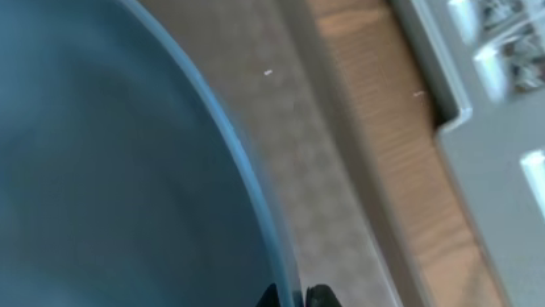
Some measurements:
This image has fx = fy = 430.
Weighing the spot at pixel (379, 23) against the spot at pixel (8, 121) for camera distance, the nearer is the spot at pixel (8, 121).
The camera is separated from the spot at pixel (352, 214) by 26.5cm.
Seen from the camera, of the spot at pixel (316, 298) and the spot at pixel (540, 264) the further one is the spot at pixel (540, 264).
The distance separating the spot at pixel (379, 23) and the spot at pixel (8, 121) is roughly 25.5cm.
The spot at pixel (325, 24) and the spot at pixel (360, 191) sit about 12.0cm from each other.
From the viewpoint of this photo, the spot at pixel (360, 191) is 27.1cm away.
